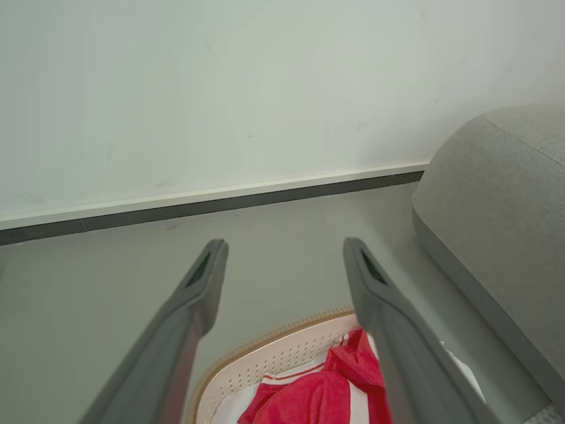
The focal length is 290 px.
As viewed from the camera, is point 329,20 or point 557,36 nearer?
point 329,20

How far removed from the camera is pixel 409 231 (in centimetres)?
74.1

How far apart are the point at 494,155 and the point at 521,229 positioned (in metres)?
0.126

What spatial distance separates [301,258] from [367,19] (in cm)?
49.3

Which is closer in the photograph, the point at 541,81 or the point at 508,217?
the point at 508,217

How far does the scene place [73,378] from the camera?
0.419 meters

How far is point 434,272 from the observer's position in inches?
25.41

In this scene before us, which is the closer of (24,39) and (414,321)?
(414,321)

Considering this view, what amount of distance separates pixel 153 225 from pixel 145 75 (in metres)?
0.330

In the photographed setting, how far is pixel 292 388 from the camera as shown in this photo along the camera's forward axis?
1.147 feet

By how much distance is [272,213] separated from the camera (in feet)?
2.453

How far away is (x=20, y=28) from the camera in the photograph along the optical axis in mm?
394

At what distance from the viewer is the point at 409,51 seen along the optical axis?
616mm

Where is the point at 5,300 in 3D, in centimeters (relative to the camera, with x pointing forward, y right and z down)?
(49.7, -51.7, 16.4)

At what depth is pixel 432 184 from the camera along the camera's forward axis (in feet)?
1.885

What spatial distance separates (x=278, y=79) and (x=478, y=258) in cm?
49.3

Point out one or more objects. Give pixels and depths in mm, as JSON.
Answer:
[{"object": "clothing", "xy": [313, 395], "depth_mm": 348}, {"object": "basket", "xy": [279, 356], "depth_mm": 370}]

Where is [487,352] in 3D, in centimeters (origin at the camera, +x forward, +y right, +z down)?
(51.3, 38.4, 26.3)
